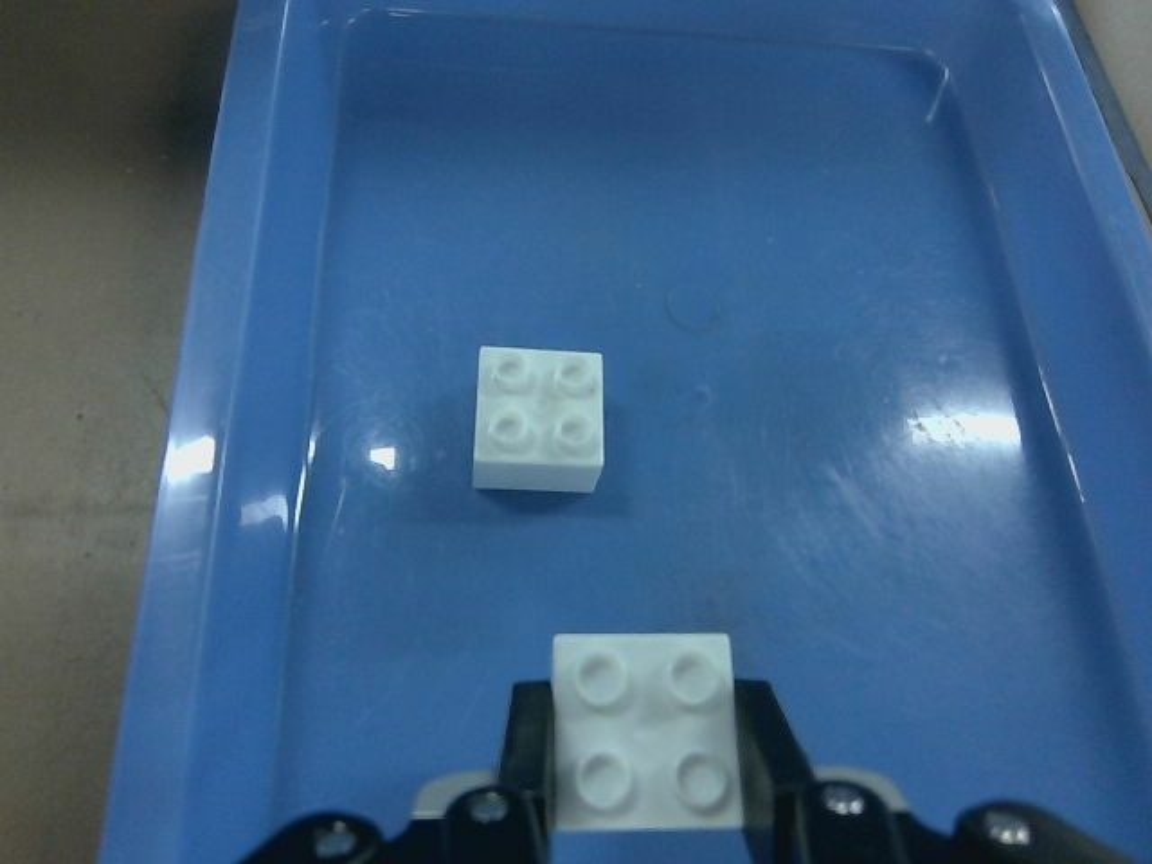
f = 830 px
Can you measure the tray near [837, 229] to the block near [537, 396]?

12.4 cm

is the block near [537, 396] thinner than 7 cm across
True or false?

true

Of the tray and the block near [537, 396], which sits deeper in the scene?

the tray

